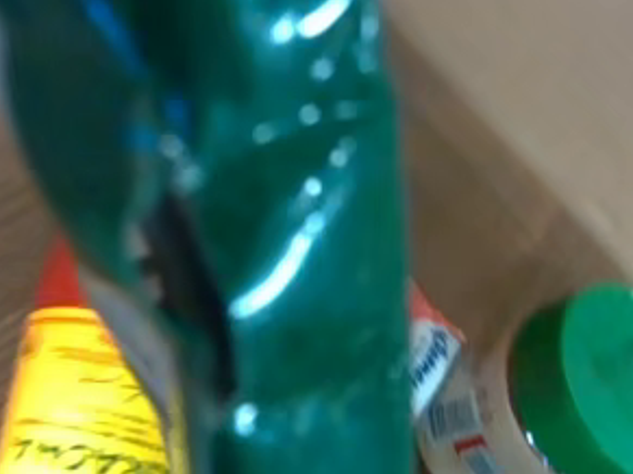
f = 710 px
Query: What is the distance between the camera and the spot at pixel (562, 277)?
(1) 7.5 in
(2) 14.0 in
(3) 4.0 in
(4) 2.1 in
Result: 2
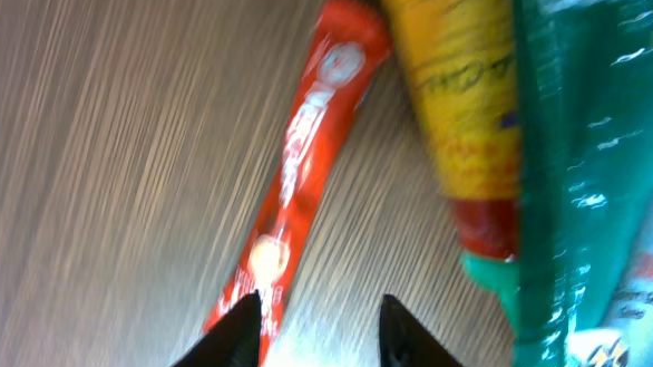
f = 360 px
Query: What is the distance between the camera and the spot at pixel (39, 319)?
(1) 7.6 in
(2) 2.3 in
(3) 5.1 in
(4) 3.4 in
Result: 1
